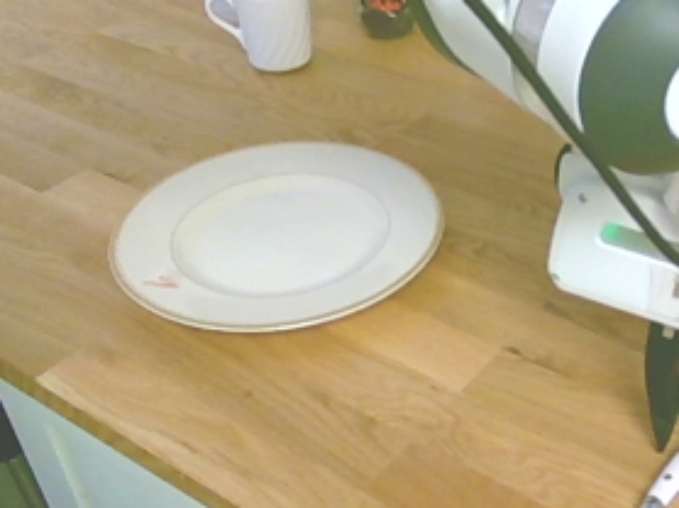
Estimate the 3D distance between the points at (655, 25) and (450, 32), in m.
0.119
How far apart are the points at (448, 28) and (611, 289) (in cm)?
17.7
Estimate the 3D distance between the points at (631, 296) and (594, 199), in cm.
5.9
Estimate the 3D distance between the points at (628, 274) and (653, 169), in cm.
15.3
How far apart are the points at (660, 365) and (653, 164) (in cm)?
20.5
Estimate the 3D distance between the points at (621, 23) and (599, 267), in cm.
20.8
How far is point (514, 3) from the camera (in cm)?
36.8
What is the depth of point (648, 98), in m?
0.337
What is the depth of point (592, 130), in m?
0.350
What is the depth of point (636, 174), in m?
0.371
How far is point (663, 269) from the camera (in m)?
0.500
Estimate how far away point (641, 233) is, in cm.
49.9
